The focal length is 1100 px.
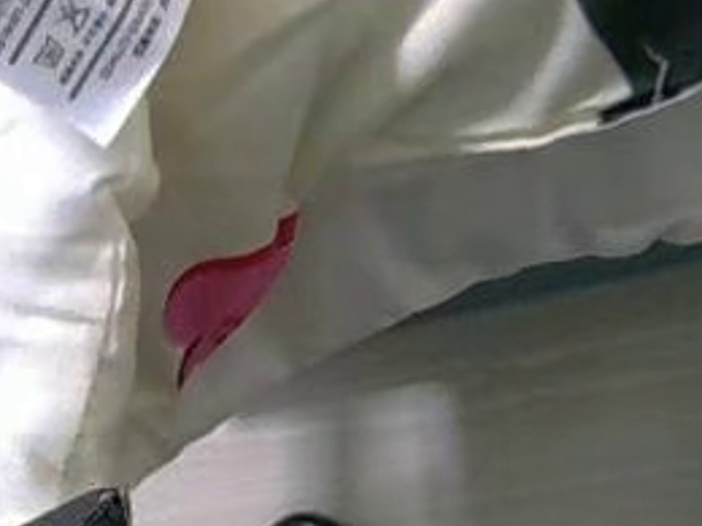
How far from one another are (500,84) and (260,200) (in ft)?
0.219

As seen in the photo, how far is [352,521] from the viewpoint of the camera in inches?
25.97

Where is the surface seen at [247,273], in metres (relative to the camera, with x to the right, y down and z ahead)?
(-0.030, 0.003, 0.314)

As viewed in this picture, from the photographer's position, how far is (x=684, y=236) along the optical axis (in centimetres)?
35.9

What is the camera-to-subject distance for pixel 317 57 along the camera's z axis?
0.790 ft

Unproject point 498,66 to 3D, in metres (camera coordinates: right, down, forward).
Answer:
(0.033, -0.044, 0.251)

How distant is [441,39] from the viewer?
0.239m

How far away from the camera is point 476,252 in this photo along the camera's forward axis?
0.365 meters

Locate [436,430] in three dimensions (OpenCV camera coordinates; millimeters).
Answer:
(51, 101, 650)

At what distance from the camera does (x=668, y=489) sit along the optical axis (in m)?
0.594

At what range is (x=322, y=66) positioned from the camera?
9.65 inches

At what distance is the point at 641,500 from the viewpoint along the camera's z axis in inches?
23.53

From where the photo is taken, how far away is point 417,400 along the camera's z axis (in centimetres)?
65.9
